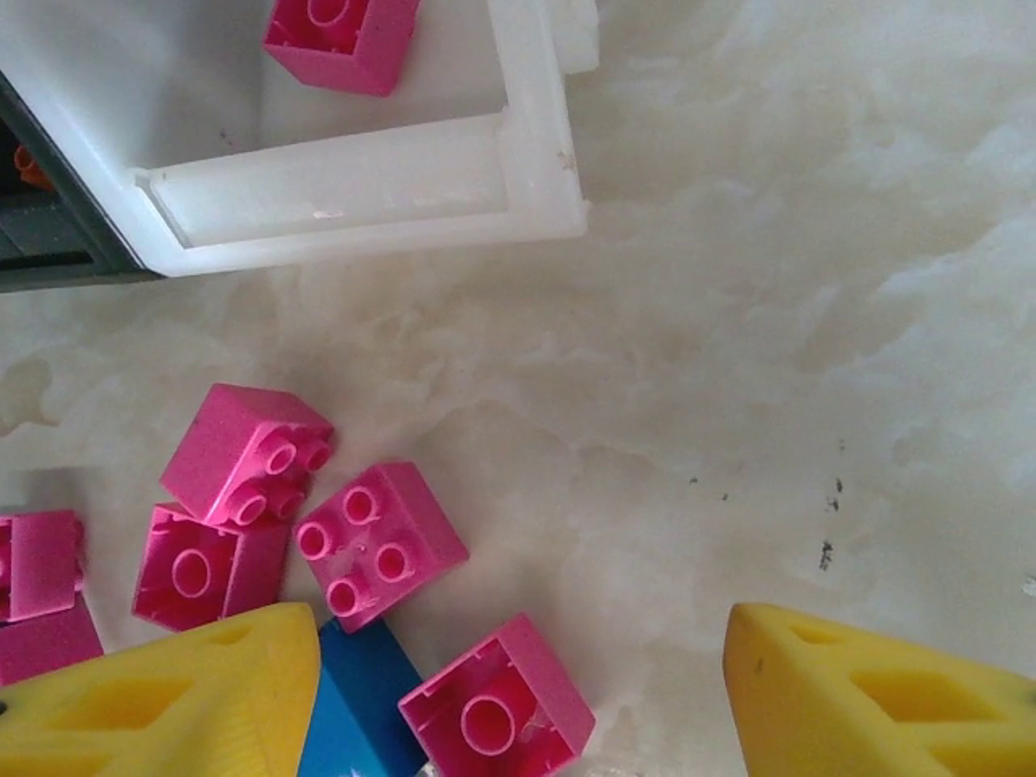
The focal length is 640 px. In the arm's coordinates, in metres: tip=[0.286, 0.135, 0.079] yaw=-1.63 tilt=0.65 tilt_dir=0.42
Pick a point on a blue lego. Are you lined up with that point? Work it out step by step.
Blue lego: pixel (358, 737)
Spot straight below the gripper: (613, 567)
Offset right in the picture ≈ -0.052 m
Offset up in the picture ≈ -0.036 m
Picture right, in the arm's axes = (cos(yaw), sin(yaw)) = (cos(-1.63), sin(-1.63)) = (-0.059, -0.998)
Picture up, in the arm's axes = (-sin(yaw), cos(yaw)) = (0.998, -0.059)
Move = offset right × picture right + offset up × picture up = -0.052 × (-0.059, -0.998) + (-0.036) × (0.998, -0.059) = (-0.033, 0.054) m
New position = tip + move = (0.286, 0.135) + (-0.033, 0.054) = (0.253, 0.189) m
Distance to move = √((-0.033)² + 0.054²) = 0.063 m
Lined up (within 0.02 m)? 0.063 ≥ 0.02, so no
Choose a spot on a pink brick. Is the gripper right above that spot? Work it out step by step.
Pink brick: pixel (379, 541)
Spot straight below the gripper: (613, 567)
Offset right in the picture ≈ -0.054 m
Offset up in the picture ≈ 0.007 m
Picture right, in the arm's axes = (cos(yaw), sin(yaw)) = (cos(-1.63), sin(-1.63)) = (-0.059, -0.998)
Picture up, in the arm's axes = (-sin(yaw), cos(yaw)) = (0.998, -0.059)
Move = offset right × picture right + offset up × picture up = -0.054 × (-0.059, -0.998) + 0.007 × (0.998, -0.059) = (0.010, 0.053) m
New position = tip + move = (0.286, 0.135) + (0.010, 0.053) = (0.296, 0.188) m
Distance to move = √(0.010² + 0.053²) = 0.054 m
Lined up (within 0.02 m)? 0.054 ≥ 0.02, so no
